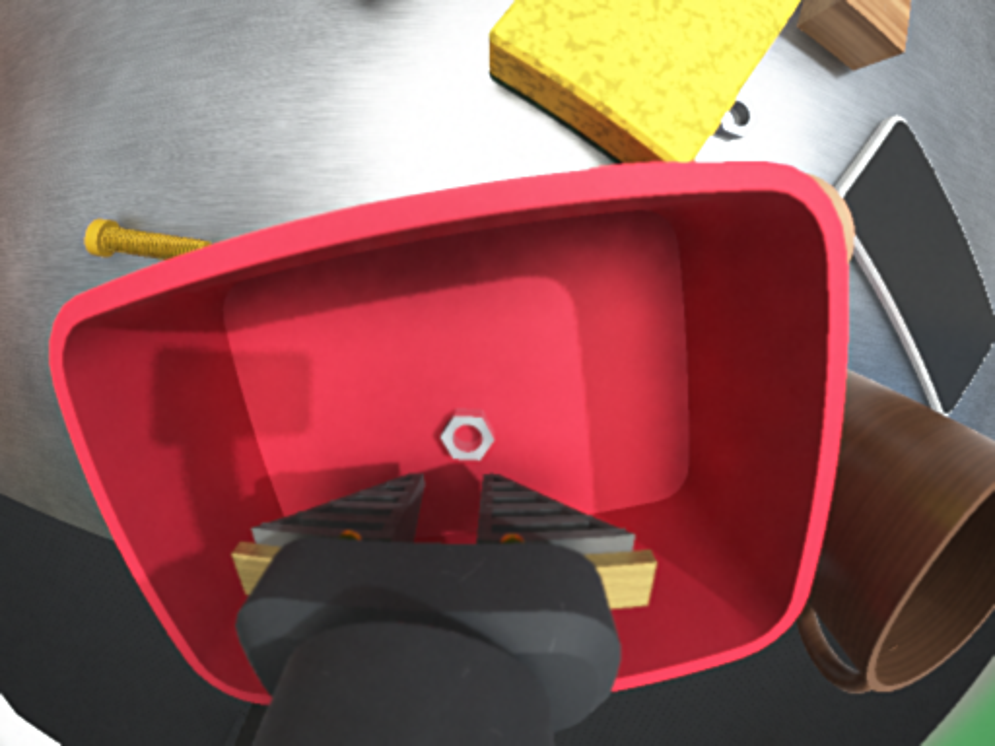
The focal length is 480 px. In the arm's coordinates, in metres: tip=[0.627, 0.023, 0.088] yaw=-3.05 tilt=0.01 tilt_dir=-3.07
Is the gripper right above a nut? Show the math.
Nut: pixel (461, 445)
Where the gripper would land: (457, 455)
Gap right in the picture ≈ 0.001 m
Gap up in the picture ≈ 0.002 m
Picture right, in the arm's axes = (cos(yaw), sin(yaw)) = (cos(-3.05), sin(-3.05)) = (-0.996, -0.091)
Picture up, in the arm's axes = (-sin(yaw), cos(yaw)) = (0.091, -0.996)
Move = gap right * picture right + gap up * picture up = 0.001 * (-0.996, -0.091) + 0.002 * (0.091, -0.996) = (-0.001, -0.002) m
New position = tip + move = (0.627, 0.023) + (-0.001, -0.002) = (0.626, 0.021) m
Distance to move = sqrt((-0.001)^2 + (-0.002)^2) = 0.002 m
Lined up (within 0.02 m)? 0.002 < 0.02, so yes
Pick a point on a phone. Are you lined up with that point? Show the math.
Phone: pixel (920, 261)
Where the gripper would land: (457, 455)
Gap right in the picture ≈ 0.203 m
Gap up in the picture ≈ 0.078 m
Picture right, in the arm's axes = (cos(yaw), sin(yaw)) = (cos(-3.05), sin(-3.05)) = (-0.996, -0.091)
Picture up, in the arm's axes = (-sin(yaw), cos(yaw)) = (0.091, -0.996)
Move = gap right * picture right + gap up * picture up = 0.203 * (-0.996, -0.091) + 0.078 * (0.091, -0.996) = (-0.195, -0.096) m
New position = tip + move = (0.627, 0.023) + (-0.195, -0.096) = (0.432, -0.073) m
Distance to move = sqrt((-0.195)^2 + (-0.096)^2) = 0.217 m
Lined up (within 0.02 m)? 0.217 >= 0.02, so no
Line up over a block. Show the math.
Block: pixel (857, 28)
Where the gripper would land: (457, 455)
Gap right in the picture ≈ 0.151 m
Gap up in the picture ≈ 0.167 m
Picture right, in the arm's axes = (cos(yaw), sin(yaw)) = (cos(-3.05), sin(-3.05)) = (-0.996, -0.091)
Picture up, in the arm's axes = (-sin(yaw), cos(yaw)) = (0.091, -0.996)
Move = gap right * picture right + gap up * picture up = 0.151 * (-0.996, -0.091) + 0.167 * (0.091, -0.996) = (-0.135, -0.180) m
New position = tip + move = (0.627, 0.023) + (-0.135, -0.180) = (0.492, -0.157) m
Distance to move = sqrt((-0.135)^2 + (-0.180)^2) = 0.225 m
Lined up before the move (within 0.02 m)? 0.225 >= 0.02, so no
